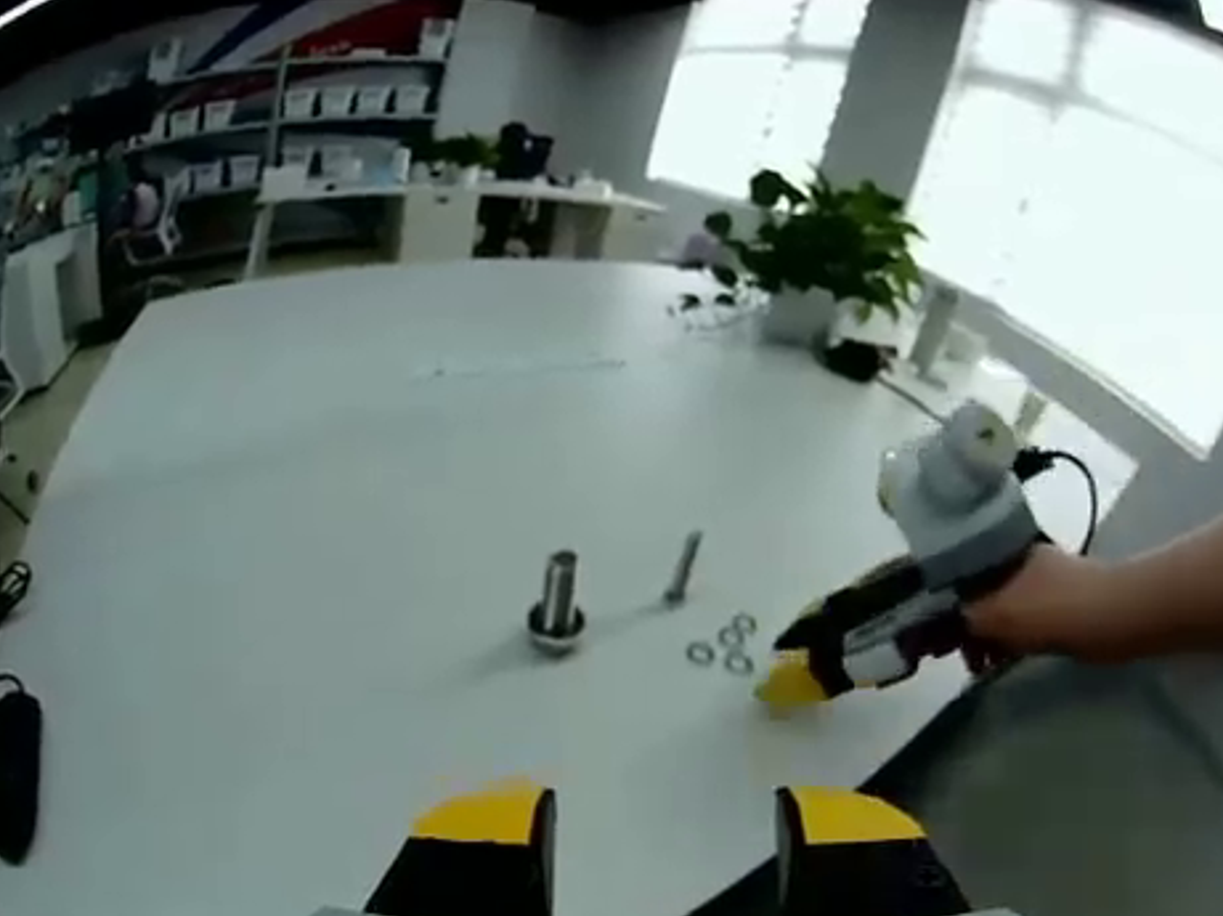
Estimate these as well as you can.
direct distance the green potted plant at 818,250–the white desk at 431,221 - 96 in.
